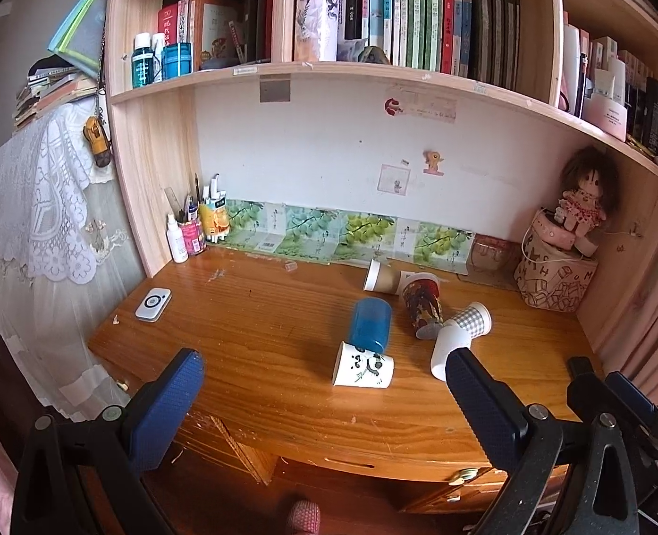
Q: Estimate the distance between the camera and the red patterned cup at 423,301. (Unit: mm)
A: 529
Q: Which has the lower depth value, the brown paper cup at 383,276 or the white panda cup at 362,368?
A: white panda cup
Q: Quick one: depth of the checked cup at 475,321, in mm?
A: 494
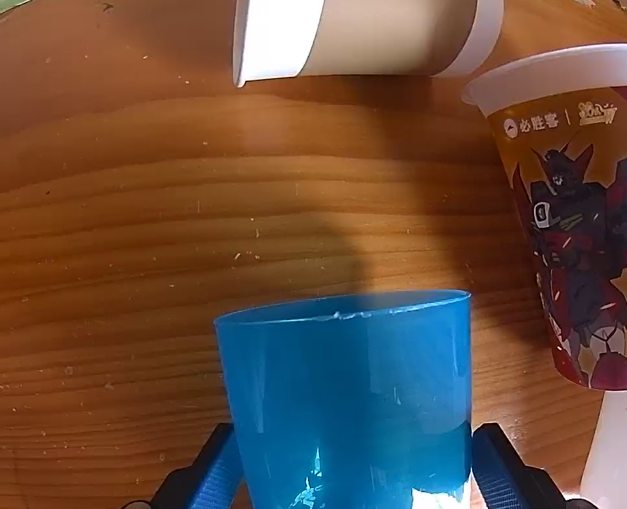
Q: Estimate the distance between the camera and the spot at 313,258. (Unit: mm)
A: 142
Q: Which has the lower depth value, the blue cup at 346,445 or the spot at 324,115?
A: blue cup at 346,445
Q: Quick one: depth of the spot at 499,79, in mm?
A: 107
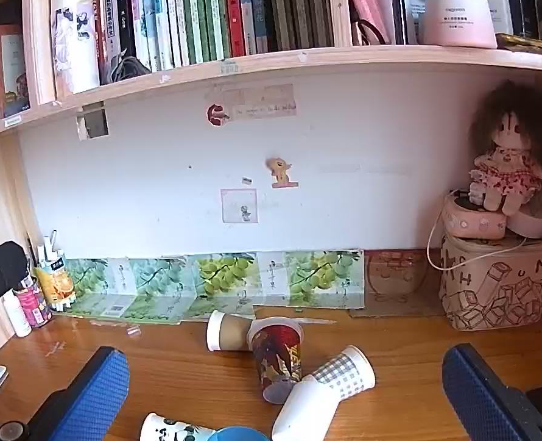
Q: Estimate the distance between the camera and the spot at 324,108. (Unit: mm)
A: 644
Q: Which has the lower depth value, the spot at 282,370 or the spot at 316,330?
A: spot at 282,370
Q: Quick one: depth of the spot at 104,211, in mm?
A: 793
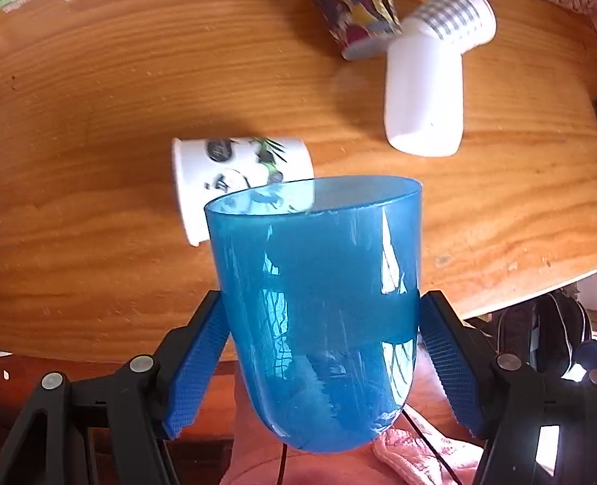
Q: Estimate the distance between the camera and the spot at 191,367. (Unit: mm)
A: 84
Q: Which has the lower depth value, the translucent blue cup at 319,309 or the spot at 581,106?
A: translucent blue cup at 319,309
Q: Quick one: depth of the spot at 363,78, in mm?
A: 268
